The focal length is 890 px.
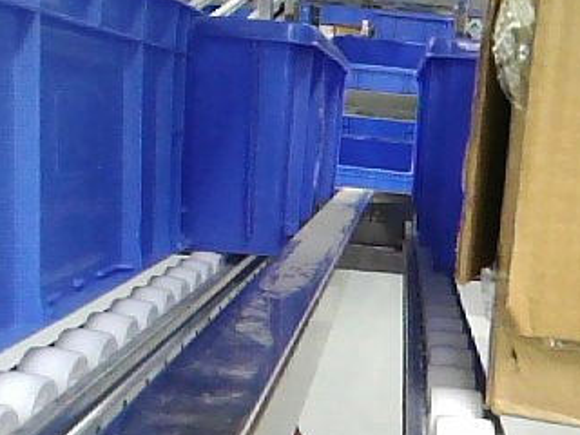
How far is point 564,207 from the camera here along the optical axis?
0.323 meters

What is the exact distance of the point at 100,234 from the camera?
1.606ft

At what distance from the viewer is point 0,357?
41.2 cm

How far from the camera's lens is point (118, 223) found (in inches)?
20.25

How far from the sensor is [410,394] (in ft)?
1.379

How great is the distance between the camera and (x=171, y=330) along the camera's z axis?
526 mm

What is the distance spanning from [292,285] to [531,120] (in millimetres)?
182

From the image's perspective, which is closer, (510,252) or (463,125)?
(510,252)

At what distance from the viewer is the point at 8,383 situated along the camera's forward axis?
359 millimetres

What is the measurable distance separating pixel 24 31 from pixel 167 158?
0.738 feet

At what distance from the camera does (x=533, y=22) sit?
327 millimetres

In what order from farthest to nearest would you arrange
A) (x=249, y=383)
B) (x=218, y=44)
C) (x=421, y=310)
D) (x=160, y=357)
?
(x=218, y=44), (x=421, y=310), (x=160, y=357), (x=249, y=383)

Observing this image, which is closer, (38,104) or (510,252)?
(510,252)

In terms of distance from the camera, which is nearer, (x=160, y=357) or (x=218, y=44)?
(x=160, y=357)

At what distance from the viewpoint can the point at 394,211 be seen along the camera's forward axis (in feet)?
3.529

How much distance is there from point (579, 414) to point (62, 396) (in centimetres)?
20.9

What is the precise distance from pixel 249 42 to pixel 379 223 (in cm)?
47.1

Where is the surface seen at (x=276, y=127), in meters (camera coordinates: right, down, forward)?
(-0.010, -0.066, 0.667)

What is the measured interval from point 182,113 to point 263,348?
0.935 ft

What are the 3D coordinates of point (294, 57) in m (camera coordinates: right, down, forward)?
(0.003, -0.115, 0.655)

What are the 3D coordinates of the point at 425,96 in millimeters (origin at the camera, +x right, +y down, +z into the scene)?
(103, -93, 690)

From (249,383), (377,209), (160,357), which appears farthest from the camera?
(377,209)

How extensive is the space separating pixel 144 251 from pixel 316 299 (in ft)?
0.464
